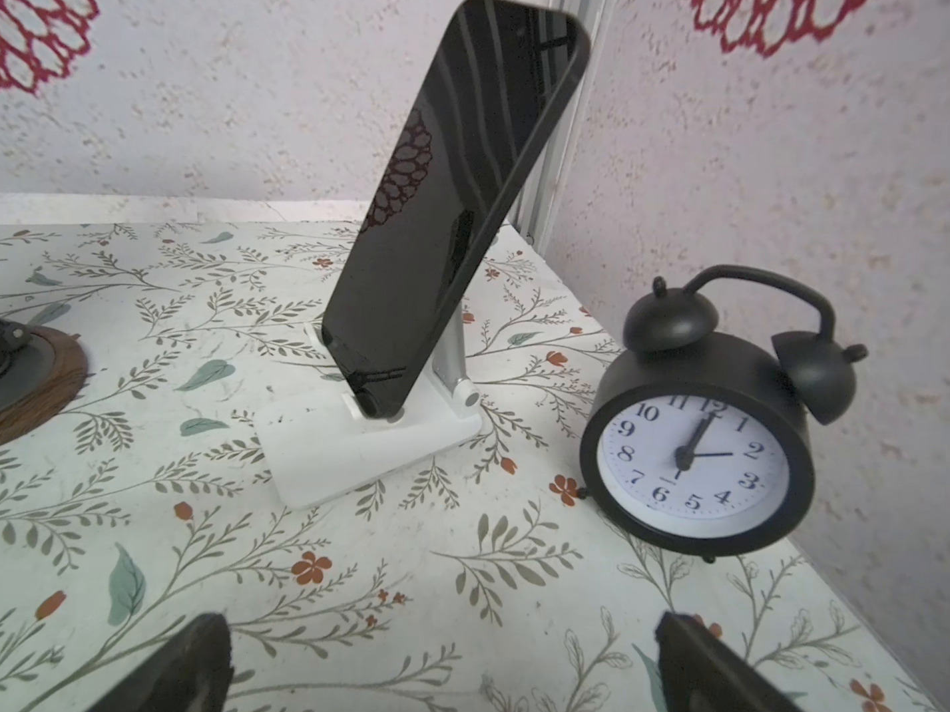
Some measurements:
Query: Does a band rising from the image's bottom edge touch the clock seen at (697, 464) before it touches the phone seen at (506, 70)?
Result: yes
Query: From the camera's viewpoint, should the phone seen at (506, 70) be moved left or right to close the sideways gap to the clock seen at (697, 464)?
Result: right
Query: In an unmirrored copy of the camera image, which side of the phone seen at (506, 70) would the clock seen at (697, 464) appear on: right or left?
Result: right
Query: Scanning the photo from top to bottom, do you reach the phone seen at (506, 70) after the clock seen at (697, 464)?
Result: no
